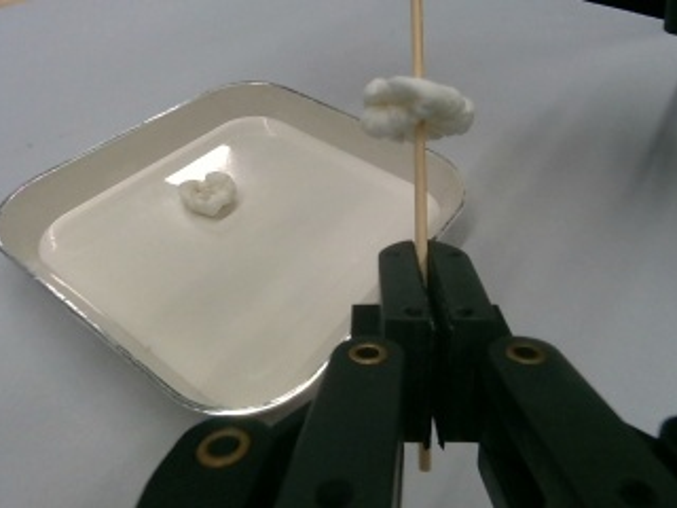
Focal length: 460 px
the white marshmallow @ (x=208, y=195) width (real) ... 0.8 inches.
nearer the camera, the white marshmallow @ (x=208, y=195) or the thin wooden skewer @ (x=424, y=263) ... The thin wooden skewer.
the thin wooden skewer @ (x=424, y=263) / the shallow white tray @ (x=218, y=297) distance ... 4.0 inches.
